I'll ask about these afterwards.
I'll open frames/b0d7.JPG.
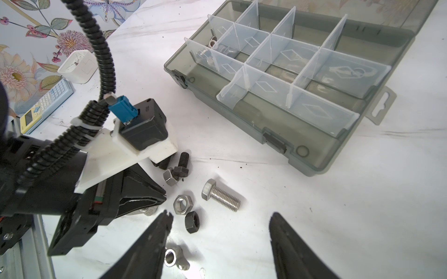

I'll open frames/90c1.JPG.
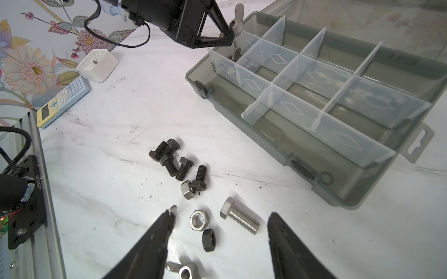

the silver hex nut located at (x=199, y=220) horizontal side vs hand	left
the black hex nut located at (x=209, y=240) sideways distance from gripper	left 1.0 cm
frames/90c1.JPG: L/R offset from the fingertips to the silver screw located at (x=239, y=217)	right 2.9 cm
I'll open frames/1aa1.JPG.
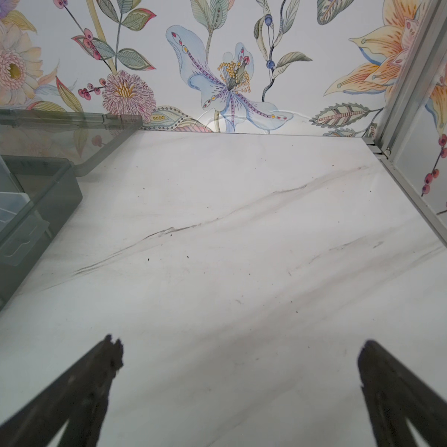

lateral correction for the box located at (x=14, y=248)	left 16.6 cm
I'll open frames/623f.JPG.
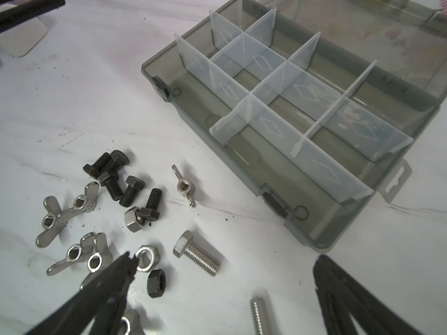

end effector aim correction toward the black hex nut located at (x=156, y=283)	left 6.3 cm and down 9.9 cm
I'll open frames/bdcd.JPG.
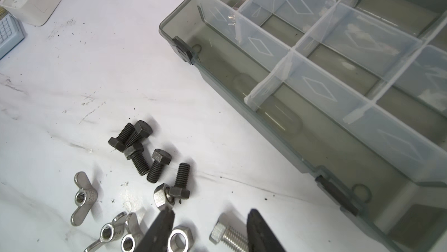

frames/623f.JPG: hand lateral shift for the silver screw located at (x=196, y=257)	left 2.4 cm
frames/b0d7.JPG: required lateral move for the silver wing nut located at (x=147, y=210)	left
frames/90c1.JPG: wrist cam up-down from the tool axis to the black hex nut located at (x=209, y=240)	down 11.3 cm
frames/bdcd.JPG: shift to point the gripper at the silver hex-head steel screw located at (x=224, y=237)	right 1.7 cm and down 8.4 cm
